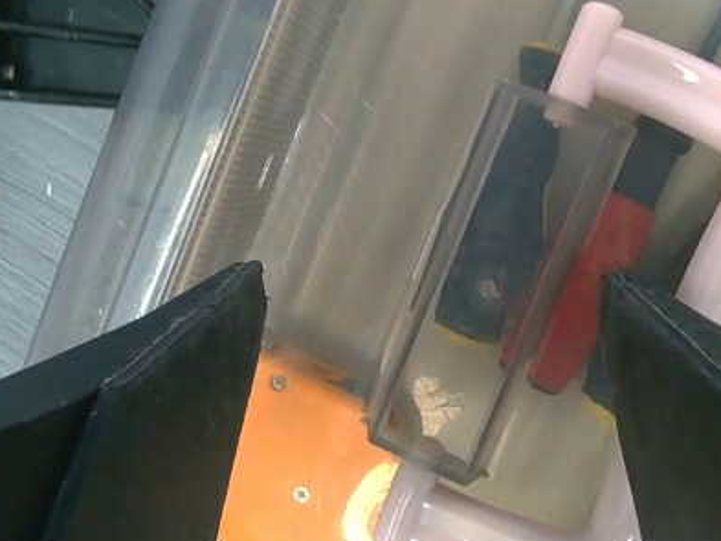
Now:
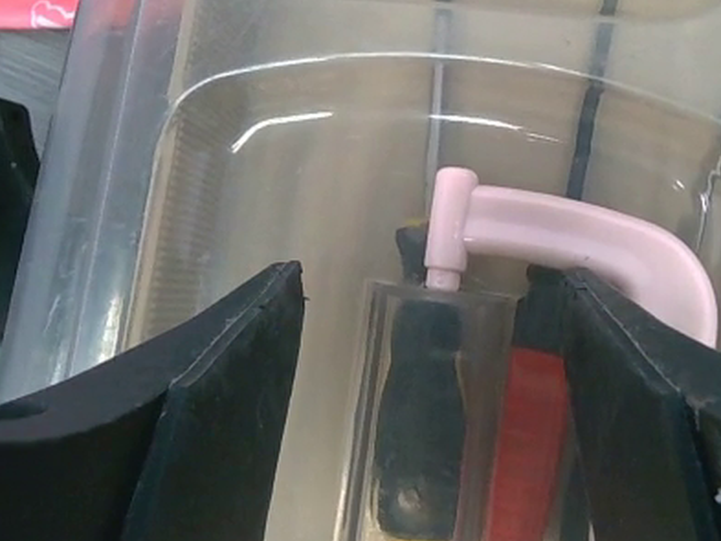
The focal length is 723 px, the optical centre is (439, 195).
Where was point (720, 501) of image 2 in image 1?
on the gripper
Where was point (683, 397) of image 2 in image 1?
on the gripper
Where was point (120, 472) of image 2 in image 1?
on the gripper
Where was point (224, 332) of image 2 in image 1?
on the gripper
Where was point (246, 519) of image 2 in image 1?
on the gripper
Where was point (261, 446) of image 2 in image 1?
on the gripper
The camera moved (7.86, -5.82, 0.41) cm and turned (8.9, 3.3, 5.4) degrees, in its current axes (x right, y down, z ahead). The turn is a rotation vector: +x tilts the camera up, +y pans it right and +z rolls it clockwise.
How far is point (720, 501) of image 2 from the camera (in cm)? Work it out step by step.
In image 1: it moves with the camera, so can't triangulate
Depth by eye: about 6.6 cm
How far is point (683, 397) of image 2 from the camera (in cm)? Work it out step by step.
In image 1: it moves with the camera, so can't triangulate
Depth by eye: about 8.0 cm
